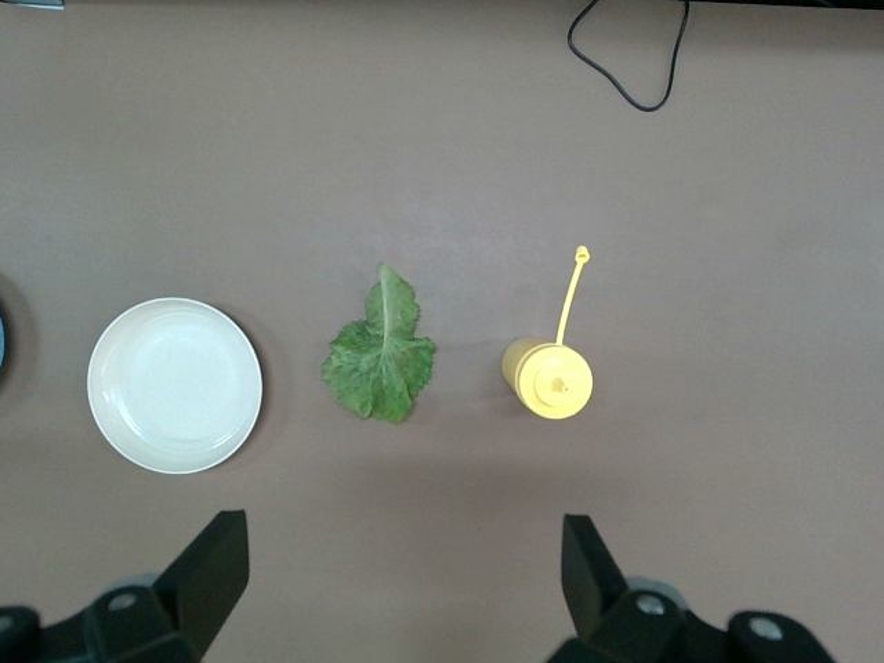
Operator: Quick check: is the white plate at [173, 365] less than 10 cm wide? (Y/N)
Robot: N
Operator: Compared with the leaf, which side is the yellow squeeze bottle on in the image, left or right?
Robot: right
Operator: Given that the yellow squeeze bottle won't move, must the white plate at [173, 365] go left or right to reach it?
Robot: right
